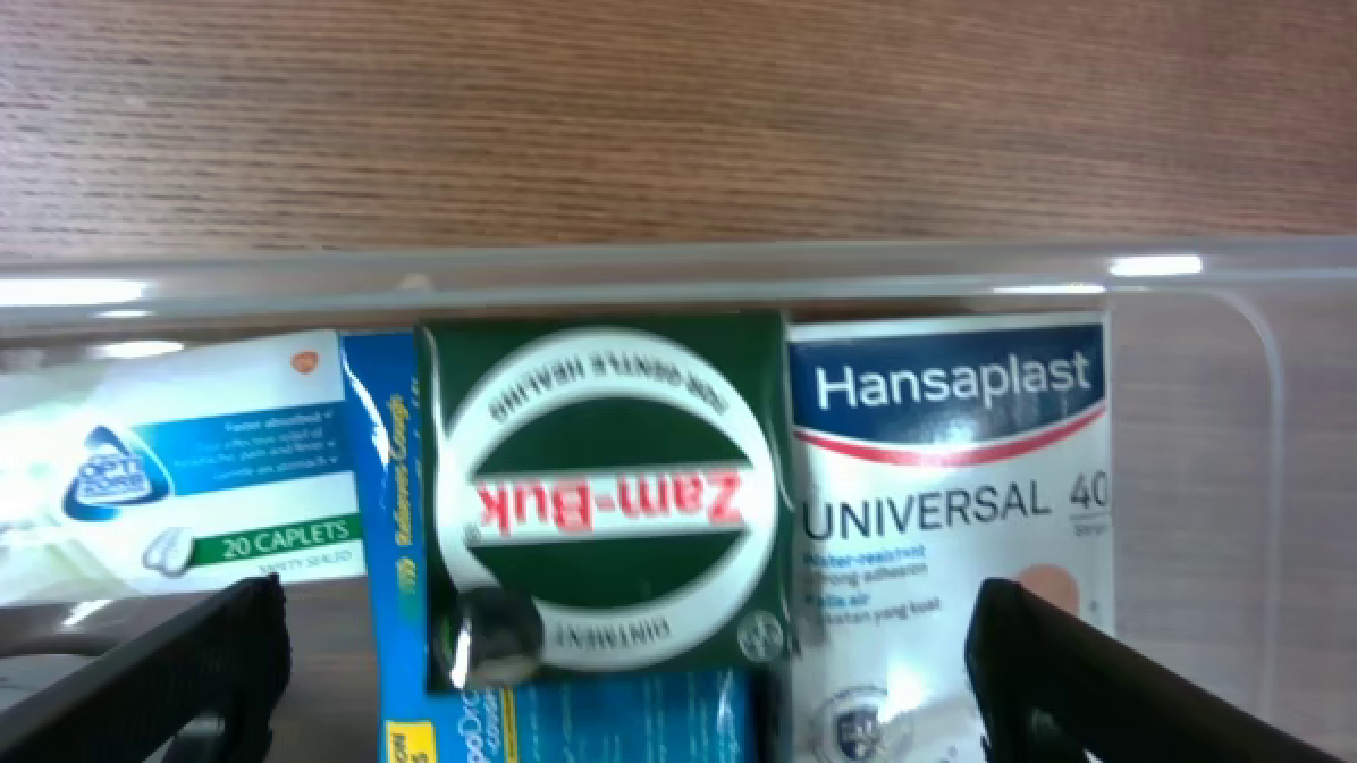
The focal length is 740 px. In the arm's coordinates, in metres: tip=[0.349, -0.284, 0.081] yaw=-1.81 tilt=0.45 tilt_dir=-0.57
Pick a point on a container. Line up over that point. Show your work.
Container: pixel (1233, 309)
Going straight down, the gripper lands at: (595, 541)
Error right in the image ≈ 0.191 m
Error up in the image ≈ 0.045 m
Image right, in the arm's axes = (cos(yaw), sin(yaw)) = (cos(-1.81), sin(-1.81)) = (-0.237, -0.972)
Image up, in the arm's axes = (-sin(yaw), cos(yaw)) = (0.972, -0.237)
Move = error right · image right + error up · image up = 0.191 · (-0.237, -0.972) + 0.045 · (0.972, -0.237) = (-0.002, -0.196) m
New position = tip + move = (0.349, -0.284) + (-0.002, -0.196) = (0.347, -0.480) m
Length of the move = √((-0.002)² + (-0.196)²) = 0.196 m
Lined up to begin with (within 0.02 m)? 0.196 ≥ 0.02, so no
